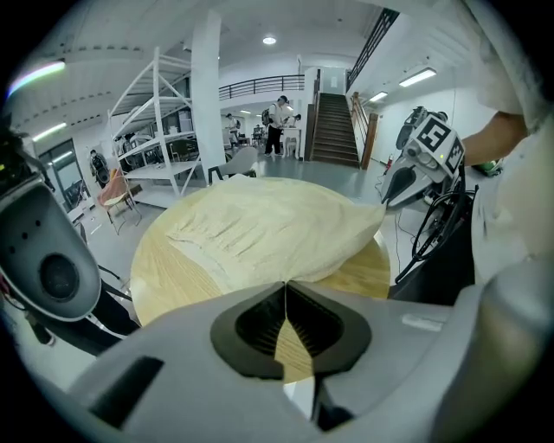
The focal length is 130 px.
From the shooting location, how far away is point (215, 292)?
0.521 ft

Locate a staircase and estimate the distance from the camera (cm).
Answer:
(333, 131), 320.2 cm

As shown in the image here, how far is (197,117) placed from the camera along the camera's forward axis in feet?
3.685

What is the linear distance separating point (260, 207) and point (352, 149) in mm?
3708

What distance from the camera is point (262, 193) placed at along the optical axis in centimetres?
37.8

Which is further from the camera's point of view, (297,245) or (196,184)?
(196,184)

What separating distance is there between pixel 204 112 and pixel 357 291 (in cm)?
187.8

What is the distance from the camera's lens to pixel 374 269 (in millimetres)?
186

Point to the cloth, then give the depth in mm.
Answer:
(268, 229), 238 mm

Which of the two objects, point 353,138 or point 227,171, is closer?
point 227,171

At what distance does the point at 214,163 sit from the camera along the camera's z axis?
1.496 meters

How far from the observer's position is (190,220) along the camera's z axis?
0.287 m

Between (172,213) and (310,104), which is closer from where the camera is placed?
(172,213)

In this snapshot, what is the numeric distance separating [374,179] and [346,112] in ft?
10.898

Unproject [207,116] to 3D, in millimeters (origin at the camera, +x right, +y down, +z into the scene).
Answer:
(-823, -1193, 1145)

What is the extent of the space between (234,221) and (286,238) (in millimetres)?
132

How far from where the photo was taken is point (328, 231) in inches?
9.09

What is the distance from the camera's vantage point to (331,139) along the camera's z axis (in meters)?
3.080

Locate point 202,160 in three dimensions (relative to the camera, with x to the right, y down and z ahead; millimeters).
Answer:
(-996, -779, 1457)
